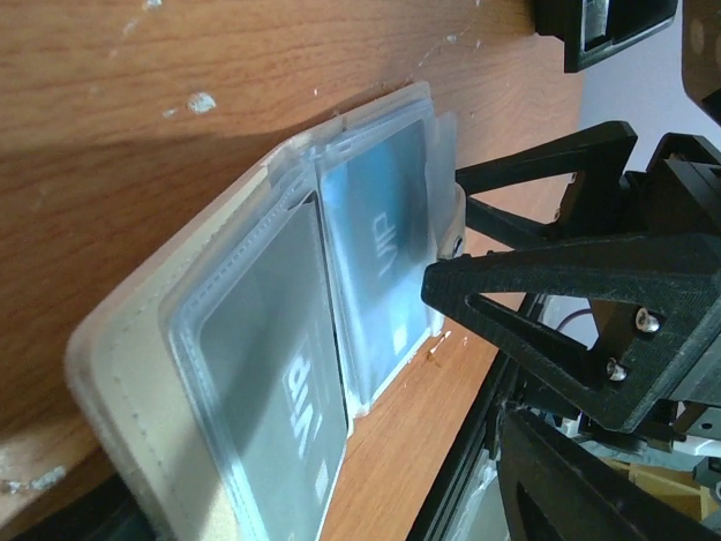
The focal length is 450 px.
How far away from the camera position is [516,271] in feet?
0.430

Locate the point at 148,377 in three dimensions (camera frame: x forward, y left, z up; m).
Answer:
(0.067, 0.032, -0.016)

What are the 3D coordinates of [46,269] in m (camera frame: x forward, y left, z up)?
(0.069, 0.049, 0.000)

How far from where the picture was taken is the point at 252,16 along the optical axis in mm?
95

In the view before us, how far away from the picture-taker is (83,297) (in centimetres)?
7.5

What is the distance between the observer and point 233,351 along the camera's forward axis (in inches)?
3.42

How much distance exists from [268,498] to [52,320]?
0.199 ft

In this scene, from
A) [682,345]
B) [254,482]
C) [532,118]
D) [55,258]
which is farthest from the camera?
[532,118]

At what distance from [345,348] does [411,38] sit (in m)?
0.109

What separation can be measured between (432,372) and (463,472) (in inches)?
6.66

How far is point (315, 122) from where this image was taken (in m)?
0.120

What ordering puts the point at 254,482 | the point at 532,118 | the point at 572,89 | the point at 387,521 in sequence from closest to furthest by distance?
1. the point at 254,482
2. the point at 387,521
3. the point at 532,118
4. the point at 572,89

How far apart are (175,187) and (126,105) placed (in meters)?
0.017

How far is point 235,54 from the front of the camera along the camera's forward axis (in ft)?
0.306

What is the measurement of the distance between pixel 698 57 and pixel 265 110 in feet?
0.475

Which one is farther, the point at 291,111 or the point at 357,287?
the point at 357,287

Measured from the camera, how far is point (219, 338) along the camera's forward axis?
8.3 centimetres

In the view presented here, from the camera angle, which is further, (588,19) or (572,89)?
(572,89)

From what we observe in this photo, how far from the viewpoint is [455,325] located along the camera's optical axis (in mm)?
268

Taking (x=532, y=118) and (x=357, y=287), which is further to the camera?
(x=532, y=118)

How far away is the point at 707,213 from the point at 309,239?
4.37 inches

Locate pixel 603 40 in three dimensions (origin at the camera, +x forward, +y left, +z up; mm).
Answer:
(281, -152, 143)

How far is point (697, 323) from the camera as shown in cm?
11.2
